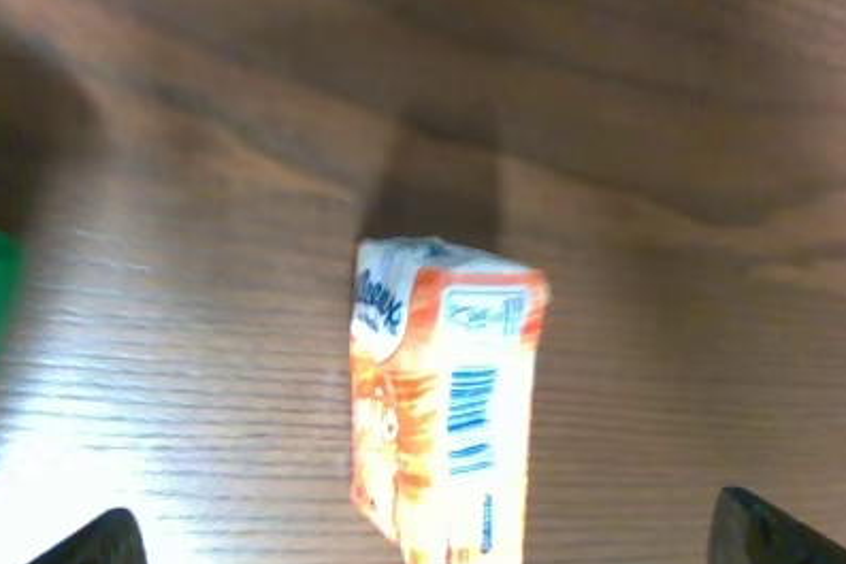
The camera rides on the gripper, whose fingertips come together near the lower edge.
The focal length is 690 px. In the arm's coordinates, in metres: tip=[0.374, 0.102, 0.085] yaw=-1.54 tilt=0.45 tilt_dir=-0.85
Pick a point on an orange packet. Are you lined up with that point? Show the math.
Orange packet: at (448, 301)
Where the gripper would land: (287, 389)
Error right in the image ≈ 0.021 m
Error up in the image ≈ 0.030 m
Image right, in the arm's axes = (cos(yaw), sin(yaw)) = (cos(-1.54), sin(-1.54)) = (0.031, -1.000)
Image up, in the arm's axes = (-sin(yaw), cos(yaw)) = (1.000, 0.031)
Move = error right × image right + error up × image up = 0.021 × (0.031, -1.000) + 0.030 × (1.000, 0.031) = (0.031, -0.020) m
New position = tip + move = (0.374, 0.102) + (0.031, -0.020) = (0.405, 0.082) m
Distance to move = √(0.031² + (-0.020)²) = 0.037 m
Lined up (within 0.02 m)? 0.037 ≥ 0.02, so no
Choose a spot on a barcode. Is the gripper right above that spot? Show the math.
Barcode: at (472, 379)
Where the gripper would land: (287, 389)
Error right in the image ≈ 0.026 m
Error up in the image ≈ 0.014 m
Image right, in the arm's axes = (cos(yaw), sin(yaw)) = (cos(-1.54), sin(-1.54)) = (0.031, -1.000)
Image up, in the arm's axes = (-sin(yaw), cos(yaw)) = (1.000, 0.031)
Move = error right × image right + error up × image up = 0.026 × (0.031, -1.000) + 0.014 × (1.000, 0.031) = (0.015, -0.026) m
New position = tip + move = (0.374, 0.102) + (0.015, -0.026) = (0.389, 0.076) m
Distance to move = √(0.015² + (-0.026)²) = 0.030 m
Lined up (within 0.02 m)? 0.030 ≥ 0.02, so no
